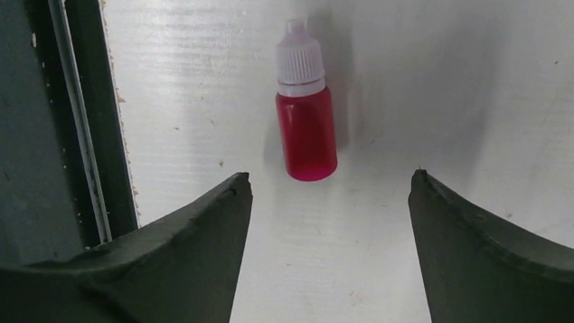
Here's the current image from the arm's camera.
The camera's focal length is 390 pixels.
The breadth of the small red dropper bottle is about 0.8 in.
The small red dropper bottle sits 5.3 in from the camera.
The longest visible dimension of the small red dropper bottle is 2.3 in.
